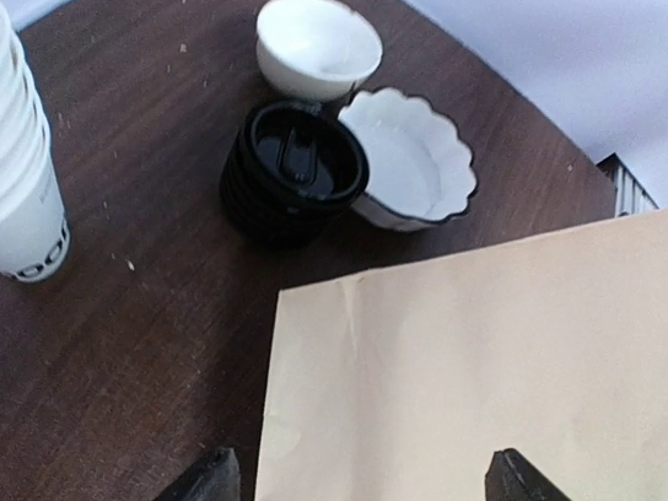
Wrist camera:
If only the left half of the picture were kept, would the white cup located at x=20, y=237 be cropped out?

no

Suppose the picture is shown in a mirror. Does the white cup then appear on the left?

no

